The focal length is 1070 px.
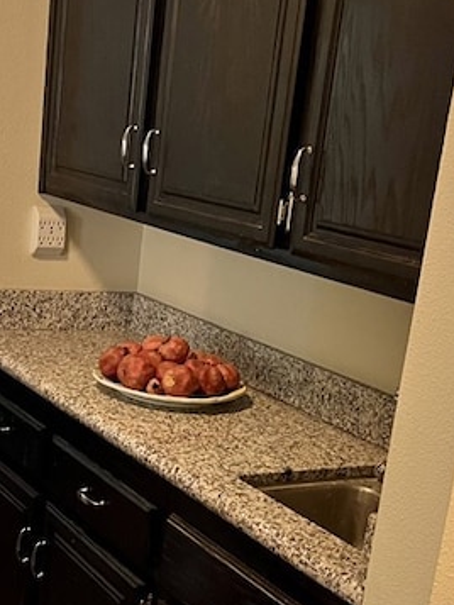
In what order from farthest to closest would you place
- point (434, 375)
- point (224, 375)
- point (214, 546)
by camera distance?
point (224, 375) → point (214, 546) → point (434, 375)

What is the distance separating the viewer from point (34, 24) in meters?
2.75

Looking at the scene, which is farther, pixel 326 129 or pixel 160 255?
pixel 160 255

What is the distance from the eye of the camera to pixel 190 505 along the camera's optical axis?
73.1 inches

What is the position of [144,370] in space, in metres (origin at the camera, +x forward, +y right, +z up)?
(2.29, -0.18, -0.15)

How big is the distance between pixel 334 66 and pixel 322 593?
90cm

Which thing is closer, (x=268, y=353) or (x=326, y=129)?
(x=326, y=129)

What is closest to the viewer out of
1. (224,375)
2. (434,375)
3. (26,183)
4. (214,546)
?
(434,375)

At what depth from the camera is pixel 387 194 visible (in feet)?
5.88

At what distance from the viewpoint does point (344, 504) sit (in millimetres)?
2042

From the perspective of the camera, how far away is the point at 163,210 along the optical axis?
2.37 meters

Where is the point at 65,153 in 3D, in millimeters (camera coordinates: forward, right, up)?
(2714, -405, 367)

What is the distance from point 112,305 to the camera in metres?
3.01

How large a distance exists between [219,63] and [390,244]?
0.63 metres

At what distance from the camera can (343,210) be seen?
6.18ft

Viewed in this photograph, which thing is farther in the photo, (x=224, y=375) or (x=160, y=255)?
(x=160, y=255)

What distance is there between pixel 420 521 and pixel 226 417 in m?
0.97

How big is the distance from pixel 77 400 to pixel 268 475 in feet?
1.66

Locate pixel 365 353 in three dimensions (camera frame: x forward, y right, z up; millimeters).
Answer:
(2306, 291, -111)

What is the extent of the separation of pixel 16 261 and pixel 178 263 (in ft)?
1.42

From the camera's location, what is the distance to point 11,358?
252 cm

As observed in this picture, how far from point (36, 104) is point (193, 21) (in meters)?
0.66

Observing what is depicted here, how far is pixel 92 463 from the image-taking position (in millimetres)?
2166
